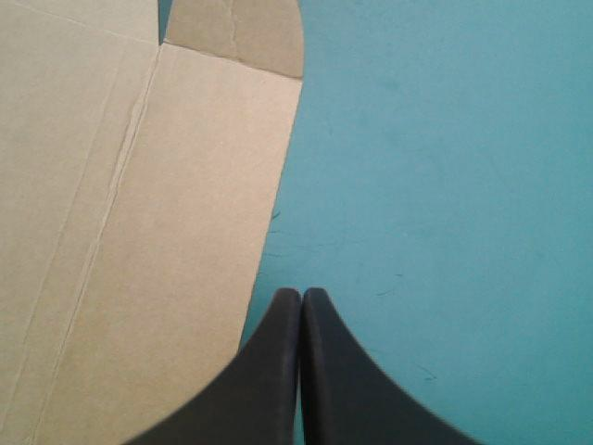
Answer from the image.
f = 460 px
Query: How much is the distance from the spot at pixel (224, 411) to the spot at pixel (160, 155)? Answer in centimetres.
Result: Around 24.9 cm.
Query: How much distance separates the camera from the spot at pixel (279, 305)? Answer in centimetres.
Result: Around 10.6 cm.
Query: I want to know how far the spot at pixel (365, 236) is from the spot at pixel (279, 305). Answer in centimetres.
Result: Around 19.8 cm.
